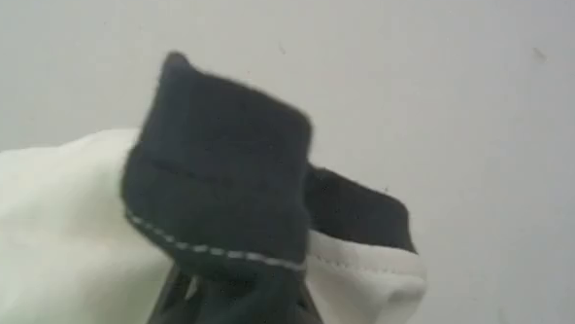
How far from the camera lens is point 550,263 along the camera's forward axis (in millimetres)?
389

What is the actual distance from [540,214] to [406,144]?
114mm

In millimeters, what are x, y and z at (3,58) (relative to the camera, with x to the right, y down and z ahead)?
(-259, -94, 418)

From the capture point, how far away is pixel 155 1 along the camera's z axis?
0.408 meters

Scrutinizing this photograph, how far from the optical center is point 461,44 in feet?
1.233

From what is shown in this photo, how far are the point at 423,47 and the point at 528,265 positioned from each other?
0.191m

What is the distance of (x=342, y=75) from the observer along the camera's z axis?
0.396 m

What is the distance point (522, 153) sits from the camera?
0.380 meters

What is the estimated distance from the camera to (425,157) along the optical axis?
1.293 ft

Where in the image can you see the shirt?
(18, 269)

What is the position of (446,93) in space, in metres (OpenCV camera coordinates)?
(0.122, -0.052, 0.384)

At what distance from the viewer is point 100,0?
0.413m

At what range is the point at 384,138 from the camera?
1.306 feet

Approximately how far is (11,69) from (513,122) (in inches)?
16.85

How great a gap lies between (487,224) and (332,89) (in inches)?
6.43
